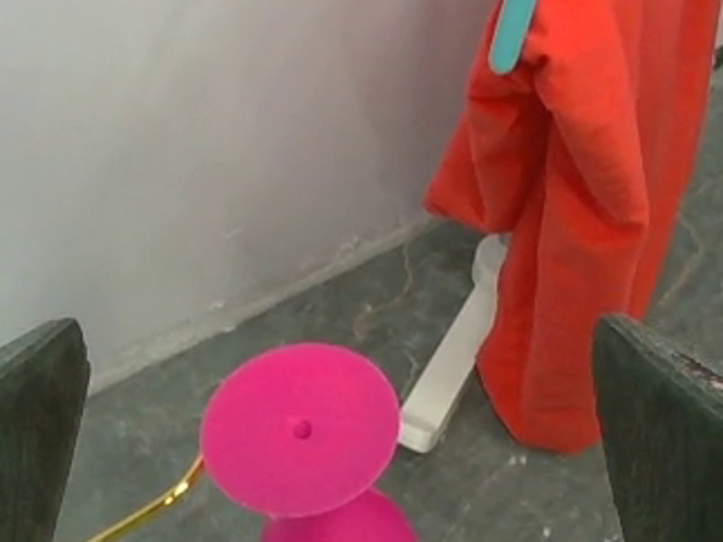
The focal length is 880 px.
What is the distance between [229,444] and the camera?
0.329 metres

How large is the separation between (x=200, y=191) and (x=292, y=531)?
281 mm

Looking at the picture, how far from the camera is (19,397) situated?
0.388 feet

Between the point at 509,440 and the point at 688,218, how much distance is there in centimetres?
27.5

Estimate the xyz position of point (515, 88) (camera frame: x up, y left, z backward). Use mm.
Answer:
(78, -65, -368)

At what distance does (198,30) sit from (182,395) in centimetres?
27.5

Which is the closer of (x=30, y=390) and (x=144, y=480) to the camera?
(x=30, y=390)

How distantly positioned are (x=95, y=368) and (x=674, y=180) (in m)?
0.426

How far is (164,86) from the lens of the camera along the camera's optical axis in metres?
0.518

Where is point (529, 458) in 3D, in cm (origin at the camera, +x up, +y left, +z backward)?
(-12.7, -11.4, -60.7)

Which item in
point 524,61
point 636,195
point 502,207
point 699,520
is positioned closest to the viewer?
point 699,520

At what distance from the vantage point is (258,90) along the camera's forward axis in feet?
1.829

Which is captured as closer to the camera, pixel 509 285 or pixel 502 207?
pixel 502 207

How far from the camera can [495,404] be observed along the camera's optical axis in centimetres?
60.6

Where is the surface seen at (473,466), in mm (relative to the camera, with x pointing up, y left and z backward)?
(-132, -76, -604)

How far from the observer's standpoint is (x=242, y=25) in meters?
0.519

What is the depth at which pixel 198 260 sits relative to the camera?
63.0 centimetres

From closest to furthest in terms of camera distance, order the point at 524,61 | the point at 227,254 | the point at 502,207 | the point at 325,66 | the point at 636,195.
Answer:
1. the point at 524,61
2. the point at 636,195
3. the point at 502,207
4. the point at 325,66
5. the point at 227,254

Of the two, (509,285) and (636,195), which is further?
(509,285)

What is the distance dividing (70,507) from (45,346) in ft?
1.658

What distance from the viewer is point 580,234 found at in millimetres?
433

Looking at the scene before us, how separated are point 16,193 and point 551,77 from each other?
1.080ft

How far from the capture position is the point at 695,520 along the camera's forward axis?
107 millimetres
